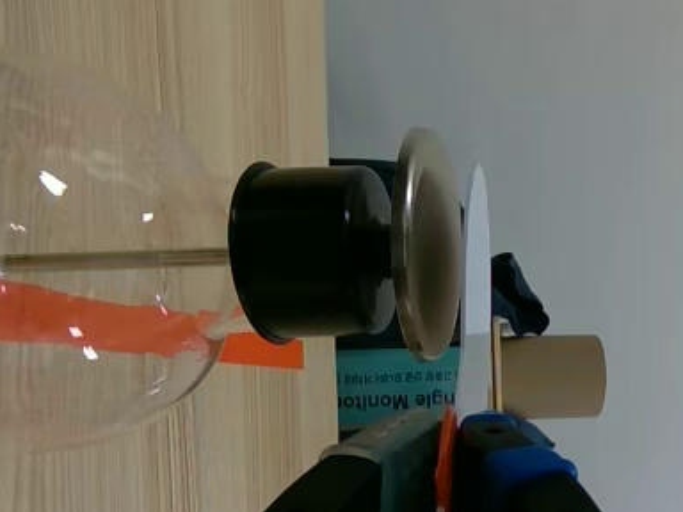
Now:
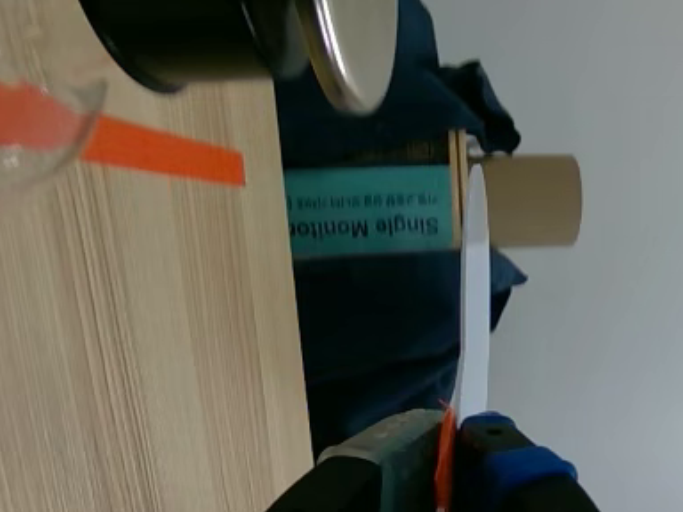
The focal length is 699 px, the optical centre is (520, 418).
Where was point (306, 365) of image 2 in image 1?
out of view
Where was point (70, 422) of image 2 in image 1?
out of view
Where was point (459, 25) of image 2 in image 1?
[493, 218]
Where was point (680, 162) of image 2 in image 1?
out of view
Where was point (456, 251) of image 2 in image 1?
hidden
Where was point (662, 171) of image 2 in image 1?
[680, 341]
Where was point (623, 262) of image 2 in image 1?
[646, 424]
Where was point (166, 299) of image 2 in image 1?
[230, 472]
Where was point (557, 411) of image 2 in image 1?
out of view
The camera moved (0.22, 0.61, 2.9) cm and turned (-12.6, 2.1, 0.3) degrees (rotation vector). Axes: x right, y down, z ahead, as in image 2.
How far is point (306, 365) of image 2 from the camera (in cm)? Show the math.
Same point in image 1: out of view, so can't triangulate
Depth by eye ≈ 56.5 cm
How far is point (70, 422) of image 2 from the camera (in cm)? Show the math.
Same point in image 1: out of view, so can't triangulate
Depth by eye ≈ 26.3 cm
